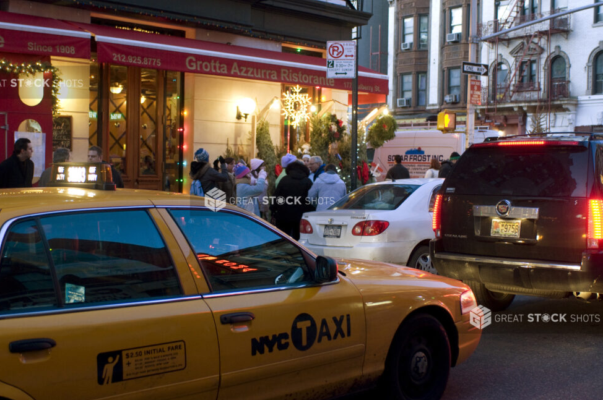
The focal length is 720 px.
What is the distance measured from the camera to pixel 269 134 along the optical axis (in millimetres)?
15987

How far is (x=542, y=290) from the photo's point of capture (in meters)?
7.00

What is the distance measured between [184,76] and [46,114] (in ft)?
12.0

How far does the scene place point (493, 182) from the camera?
725 centimetres

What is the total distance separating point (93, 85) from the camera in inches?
544

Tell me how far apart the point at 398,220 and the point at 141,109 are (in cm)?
752

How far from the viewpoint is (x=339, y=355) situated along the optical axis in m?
4.39

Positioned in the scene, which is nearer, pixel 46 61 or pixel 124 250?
pixel 124 250

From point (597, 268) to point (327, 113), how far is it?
34.5 feet

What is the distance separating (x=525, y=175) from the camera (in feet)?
23.2

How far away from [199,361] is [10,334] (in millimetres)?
981

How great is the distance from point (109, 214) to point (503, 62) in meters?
40.4

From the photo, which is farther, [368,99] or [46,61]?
[368,99]

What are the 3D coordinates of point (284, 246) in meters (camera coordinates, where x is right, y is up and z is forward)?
(-0.11, -0.29, 4.46)

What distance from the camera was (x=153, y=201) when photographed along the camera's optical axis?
12.8 ft

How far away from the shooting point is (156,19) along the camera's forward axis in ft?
46.6

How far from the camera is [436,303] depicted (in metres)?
5.02

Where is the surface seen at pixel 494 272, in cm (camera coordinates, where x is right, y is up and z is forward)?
(193, -73, 720)

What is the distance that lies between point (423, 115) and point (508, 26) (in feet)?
22.4

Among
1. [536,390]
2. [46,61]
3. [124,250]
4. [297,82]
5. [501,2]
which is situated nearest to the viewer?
[124,250]

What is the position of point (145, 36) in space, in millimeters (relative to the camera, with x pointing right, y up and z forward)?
(-2726, 2872, 12491)

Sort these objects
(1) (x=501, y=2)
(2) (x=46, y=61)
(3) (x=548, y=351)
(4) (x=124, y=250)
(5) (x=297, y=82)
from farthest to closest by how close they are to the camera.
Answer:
(1) (x=501, y=2) > (5) (x=297, y=82) > (2) (x=46, y=61) > (3) (x=548, y=351) > (4) (x=124, y=250)

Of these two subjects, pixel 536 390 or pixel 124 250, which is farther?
pixel 536 390
